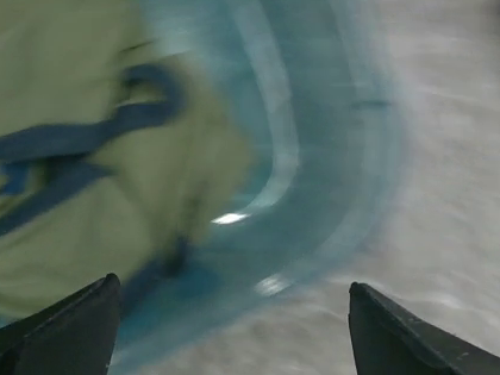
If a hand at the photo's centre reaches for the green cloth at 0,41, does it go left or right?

left

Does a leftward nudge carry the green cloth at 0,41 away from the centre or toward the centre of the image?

away from the centre

